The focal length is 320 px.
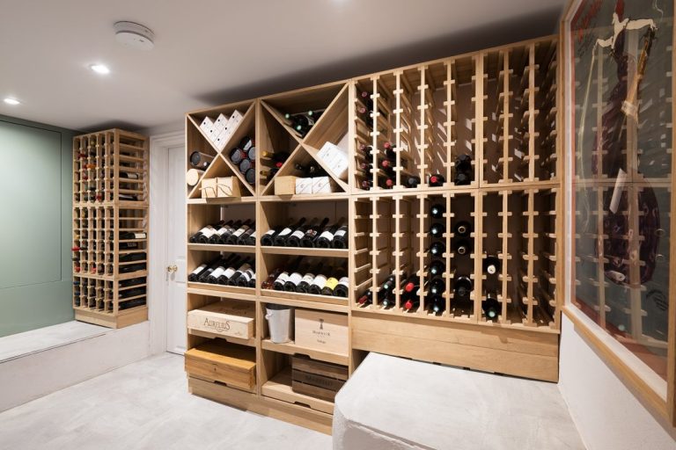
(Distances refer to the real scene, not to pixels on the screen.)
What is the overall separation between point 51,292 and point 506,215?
13.5ft

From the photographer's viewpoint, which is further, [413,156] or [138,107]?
[138,107]

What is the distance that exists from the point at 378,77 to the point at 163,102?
185cm

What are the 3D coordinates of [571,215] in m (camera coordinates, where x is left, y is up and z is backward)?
(-0.94, 0.04, -1.30)

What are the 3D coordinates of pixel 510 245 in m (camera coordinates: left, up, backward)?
(-1.02, -0.12, -1.91)

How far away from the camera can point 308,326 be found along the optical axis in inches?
81.5

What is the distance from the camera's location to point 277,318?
214cm

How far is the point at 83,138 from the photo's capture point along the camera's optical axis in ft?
11.0

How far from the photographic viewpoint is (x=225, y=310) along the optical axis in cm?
252

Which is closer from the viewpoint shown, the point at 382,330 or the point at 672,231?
the point at 672,231

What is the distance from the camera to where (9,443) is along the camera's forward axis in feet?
6.67

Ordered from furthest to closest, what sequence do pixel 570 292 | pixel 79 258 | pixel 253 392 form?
1. pixel 79 258
2. pixel 253 392
3. pixel 570 292

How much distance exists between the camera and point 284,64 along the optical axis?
2018 millimetres

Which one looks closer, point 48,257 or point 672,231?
point 672,231

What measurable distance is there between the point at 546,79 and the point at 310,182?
1406 mm

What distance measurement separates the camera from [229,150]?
243 centimetres

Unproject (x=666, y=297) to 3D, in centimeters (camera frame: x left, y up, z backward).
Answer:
(-65, -14, -64)

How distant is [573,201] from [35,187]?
429 centimetres

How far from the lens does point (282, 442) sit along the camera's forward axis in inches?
78.0

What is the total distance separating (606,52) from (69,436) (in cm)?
336

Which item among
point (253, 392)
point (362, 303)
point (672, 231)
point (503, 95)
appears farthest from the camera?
point (253, 392)

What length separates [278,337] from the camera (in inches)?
84.7

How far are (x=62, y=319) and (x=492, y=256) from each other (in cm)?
405
